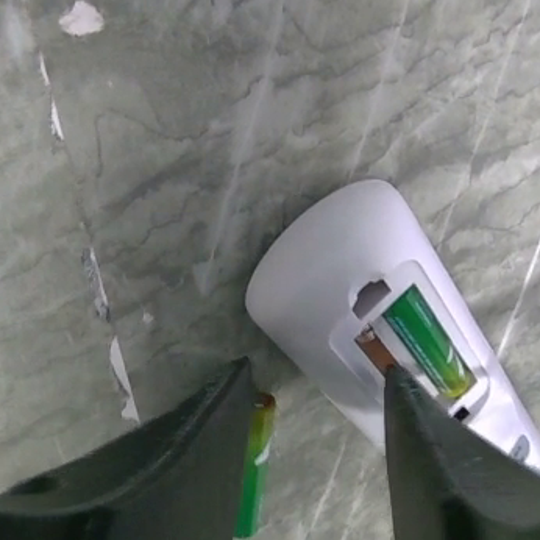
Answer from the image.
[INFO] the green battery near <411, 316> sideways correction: 0.9 inches to the right
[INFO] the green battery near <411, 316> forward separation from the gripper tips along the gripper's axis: 0.4 inches
